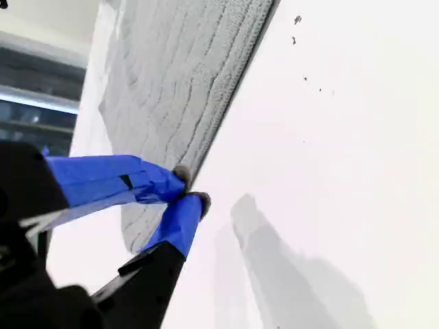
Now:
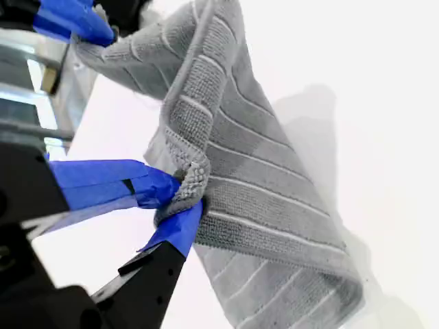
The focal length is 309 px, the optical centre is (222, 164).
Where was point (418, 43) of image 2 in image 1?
out of view
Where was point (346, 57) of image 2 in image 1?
out of view
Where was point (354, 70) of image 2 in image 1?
out of view
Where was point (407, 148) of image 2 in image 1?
out of view
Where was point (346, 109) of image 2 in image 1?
out of view
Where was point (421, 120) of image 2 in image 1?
out of view
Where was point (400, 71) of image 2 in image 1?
out of view
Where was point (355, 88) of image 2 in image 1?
out of view
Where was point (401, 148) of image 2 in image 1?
out of view
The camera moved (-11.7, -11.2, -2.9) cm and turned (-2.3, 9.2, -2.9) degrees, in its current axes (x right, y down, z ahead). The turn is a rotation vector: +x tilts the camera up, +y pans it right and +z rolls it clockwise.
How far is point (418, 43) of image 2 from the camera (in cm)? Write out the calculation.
Same point in image 1: out of view, so can't triangulate
Estimated depth ~ 19.2 cm
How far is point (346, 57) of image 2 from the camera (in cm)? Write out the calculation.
Same point in image 1: out of view, so can't triangulate
Estimated depth ~ 22.5 cm
